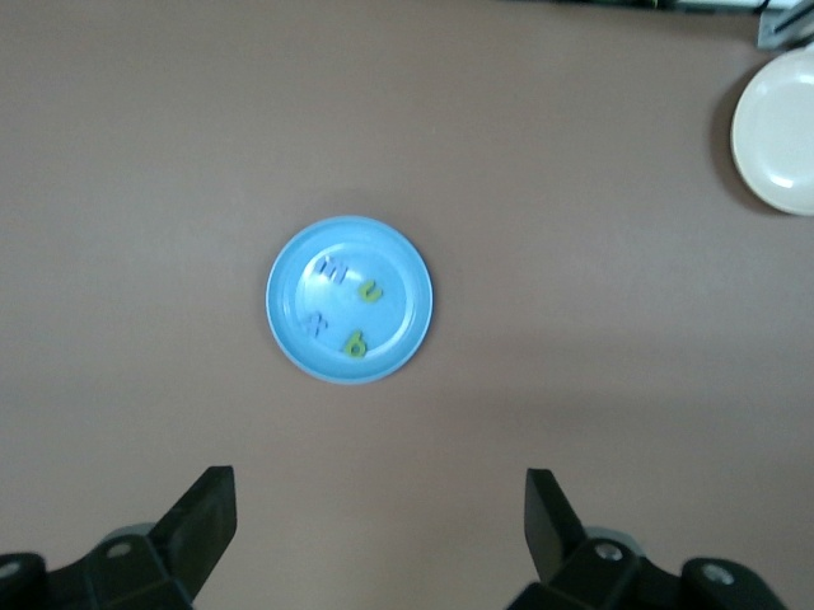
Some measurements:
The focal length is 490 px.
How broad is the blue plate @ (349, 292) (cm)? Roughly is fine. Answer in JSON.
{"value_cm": 20}
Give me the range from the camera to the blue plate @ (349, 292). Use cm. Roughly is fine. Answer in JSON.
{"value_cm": 61}
